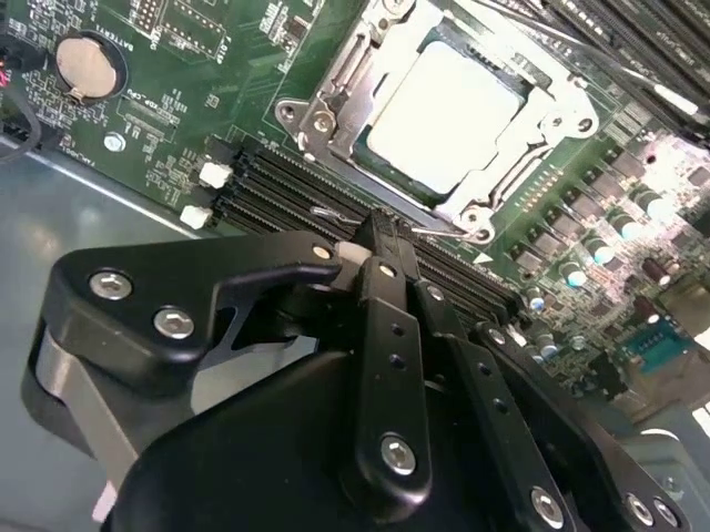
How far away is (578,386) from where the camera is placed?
236 mm

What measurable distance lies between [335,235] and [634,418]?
0.168 meters

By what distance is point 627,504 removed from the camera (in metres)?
0.077

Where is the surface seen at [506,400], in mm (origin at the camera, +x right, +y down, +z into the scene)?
(30, 27, 87)

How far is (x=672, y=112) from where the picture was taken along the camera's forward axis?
0.154 meters

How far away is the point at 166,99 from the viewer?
160 millimetres

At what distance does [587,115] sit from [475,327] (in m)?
0.095

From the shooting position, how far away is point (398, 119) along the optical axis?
154mm

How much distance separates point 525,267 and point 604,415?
9.3 centimetres

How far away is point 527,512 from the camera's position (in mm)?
62

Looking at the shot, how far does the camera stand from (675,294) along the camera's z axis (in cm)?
19.5

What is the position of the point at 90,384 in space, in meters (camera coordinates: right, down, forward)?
(-0.040, 0.018, 0.066)

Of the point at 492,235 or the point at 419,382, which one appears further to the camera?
the point at 492,235

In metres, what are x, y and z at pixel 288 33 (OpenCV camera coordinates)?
(-0.021, -0.077, 0.147)

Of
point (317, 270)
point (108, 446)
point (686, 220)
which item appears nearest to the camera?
point (108, 446)

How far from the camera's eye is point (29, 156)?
165 mm

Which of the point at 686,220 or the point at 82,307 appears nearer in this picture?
the point at 82,307

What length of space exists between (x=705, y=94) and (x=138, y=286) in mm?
186

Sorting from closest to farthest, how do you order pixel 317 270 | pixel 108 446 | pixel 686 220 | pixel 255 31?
pixel 108 446
pixel 317 270
pixel 255 31
pixel 686 220

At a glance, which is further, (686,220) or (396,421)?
(686,220)

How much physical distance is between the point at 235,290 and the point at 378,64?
3.81 inches

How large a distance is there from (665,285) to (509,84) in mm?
124

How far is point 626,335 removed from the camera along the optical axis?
0.216m
